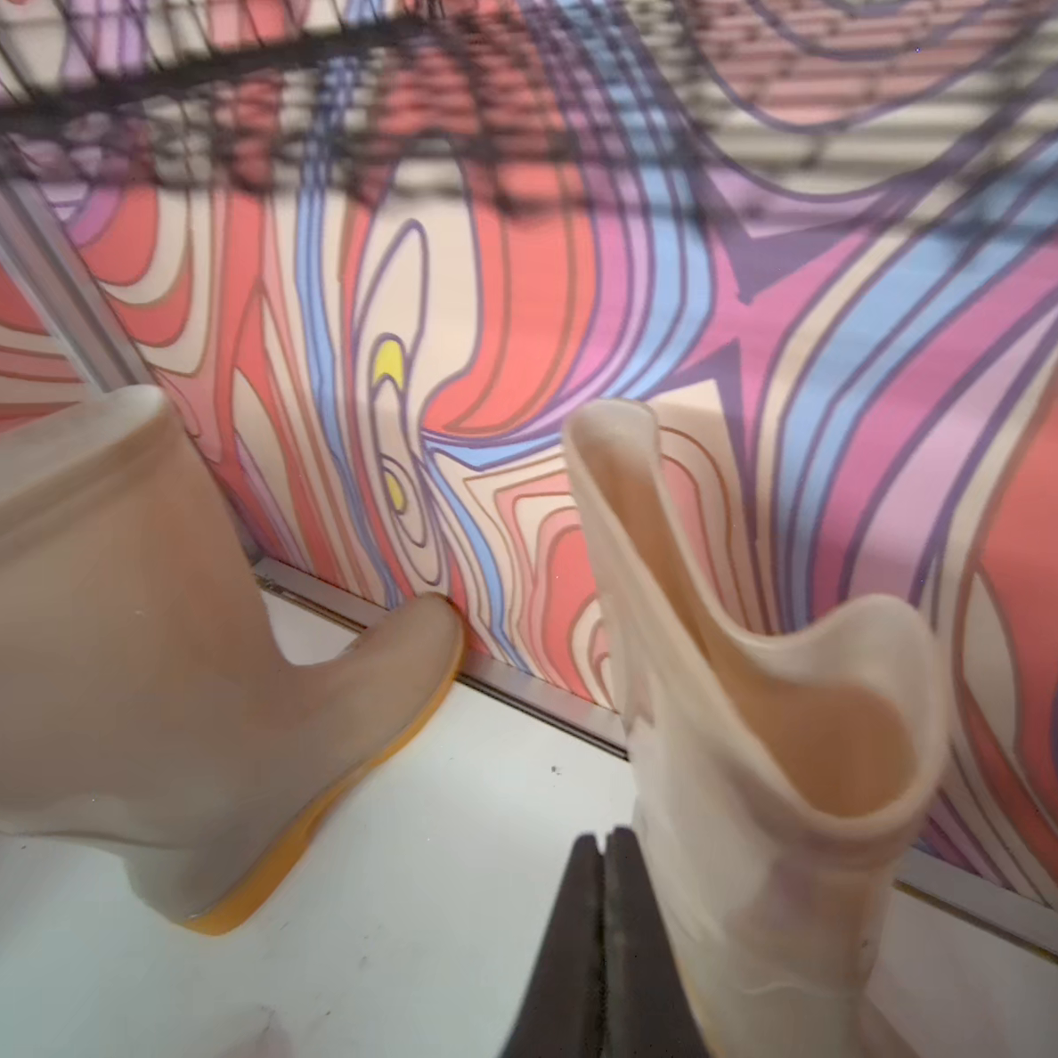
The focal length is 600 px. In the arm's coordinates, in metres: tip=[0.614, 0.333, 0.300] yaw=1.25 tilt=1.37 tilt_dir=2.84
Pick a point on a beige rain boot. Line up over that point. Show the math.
Beige rain boot: at (44, 677)
Where the gripper would land: (614, 864)
Error right in the picture: about -0.237 m
Error up in the picture: about 0.109 m
Picture right, in the arm's axes = (cos(yaw), sin(yaw)) = (cos(1.25), sin(1.25)) = (0.315, 0.949)
Picture up, in the arm's axes = (-sin(yaw), cos(yaw)) = (-0.949, 0.315)
Move = error right * picture right + error up * picture up = -0.237 * (0.315, 0.949) + 0.109 * (-0.949, 0.315) = (-0.178, -0.191) m
Target = tip + move = (0.614, 0.333) + (-0.178, -0.191) = (0.436, 0.142) m
Distance to move = sqrt((-0.178)^2 + (-0.191)^2) = 0.261 m
Lined up to begin with (within 0.02 m)? 0.261 >= 0.02, so no
